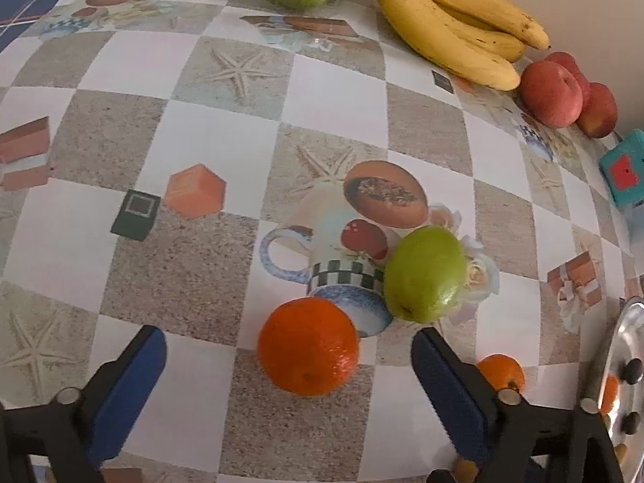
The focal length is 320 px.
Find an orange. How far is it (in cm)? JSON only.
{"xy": [308, 344], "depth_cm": 10.9}
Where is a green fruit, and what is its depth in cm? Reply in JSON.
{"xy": [426, 273], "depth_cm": 12.9}
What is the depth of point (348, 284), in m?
0.156
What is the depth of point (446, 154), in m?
0.195
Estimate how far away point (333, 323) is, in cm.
11.4
